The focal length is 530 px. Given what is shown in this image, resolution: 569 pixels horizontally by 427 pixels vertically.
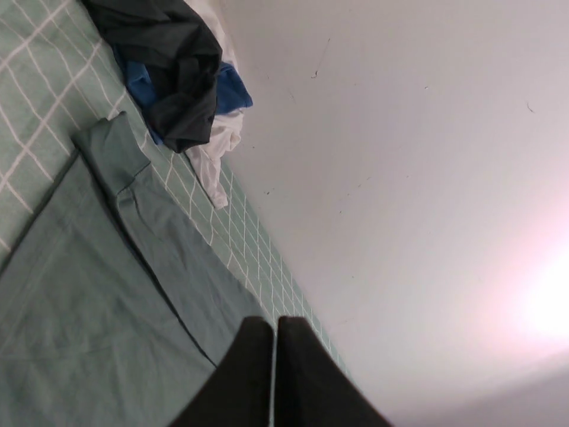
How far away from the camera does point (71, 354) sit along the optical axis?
12.60 inches

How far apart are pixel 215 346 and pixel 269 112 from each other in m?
0.412

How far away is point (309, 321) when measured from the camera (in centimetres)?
104.1

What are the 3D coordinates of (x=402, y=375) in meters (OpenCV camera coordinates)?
(0.255, 0.351, 1.165)

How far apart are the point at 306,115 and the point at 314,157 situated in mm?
72

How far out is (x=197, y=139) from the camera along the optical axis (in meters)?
0.606

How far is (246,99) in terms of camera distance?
2.395 feet

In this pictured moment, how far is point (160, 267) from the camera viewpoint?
1.529 feet

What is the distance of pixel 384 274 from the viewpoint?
98.4cm

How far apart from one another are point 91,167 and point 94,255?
7.9cm

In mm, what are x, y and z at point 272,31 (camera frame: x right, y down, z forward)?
(-16, -246, 727)

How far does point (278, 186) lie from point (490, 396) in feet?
2.346

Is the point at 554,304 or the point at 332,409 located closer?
the point at 332,409

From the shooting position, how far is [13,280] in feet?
0.974

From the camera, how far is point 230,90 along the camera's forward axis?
71.3cm

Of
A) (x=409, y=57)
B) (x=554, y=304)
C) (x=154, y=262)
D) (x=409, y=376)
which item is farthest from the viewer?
(x=409, y=376)

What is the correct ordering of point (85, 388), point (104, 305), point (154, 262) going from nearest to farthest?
point (85, 388) < point (104, 305) < point (154, 262)

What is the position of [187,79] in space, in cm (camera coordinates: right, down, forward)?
(-10.6, -14.7, 58.6)

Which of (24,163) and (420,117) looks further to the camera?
(420,117)

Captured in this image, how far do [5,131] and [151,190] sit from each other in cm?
17.7

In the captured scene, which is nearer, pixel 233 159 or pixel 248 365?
pixel 248 365

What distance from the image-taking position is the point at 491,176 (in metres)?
0.850

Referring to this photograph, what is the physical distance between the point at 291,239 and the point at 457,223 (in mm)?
281
